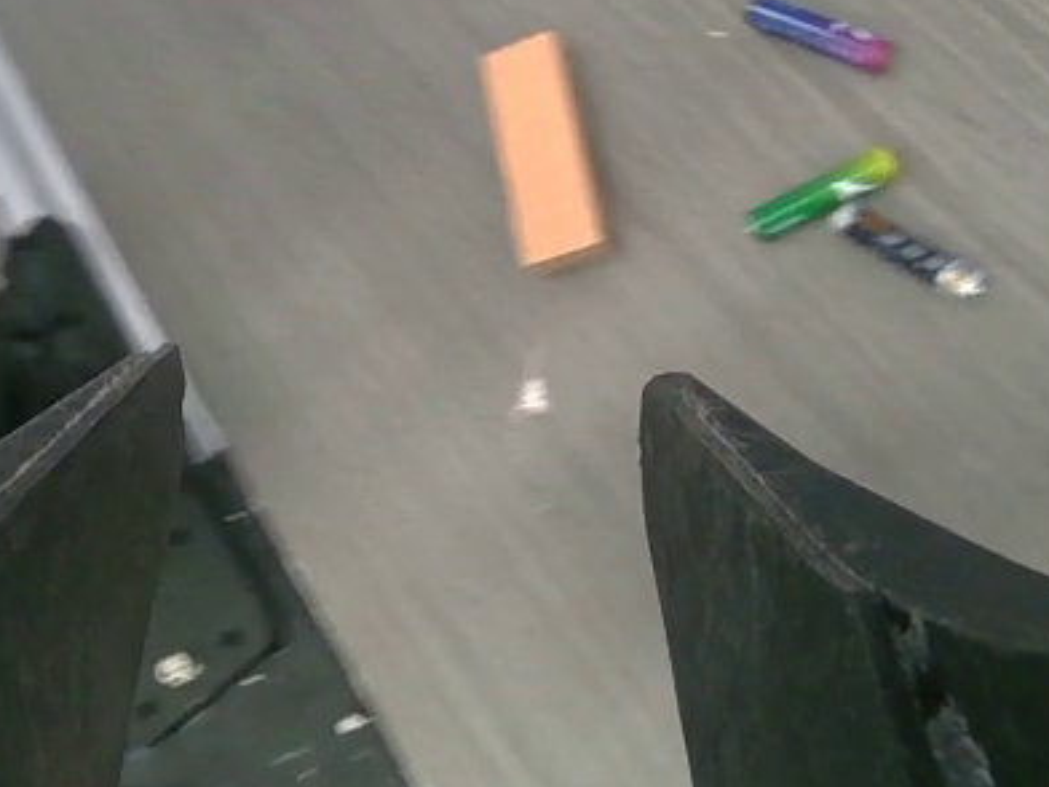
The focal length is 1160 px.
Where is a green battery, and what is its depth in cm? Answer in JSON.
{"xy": [804, 204], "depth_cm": 33.2}
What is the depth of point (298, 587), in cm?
38.3
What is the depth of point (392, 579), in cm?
36.8
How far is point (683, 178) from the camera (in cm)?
35.8
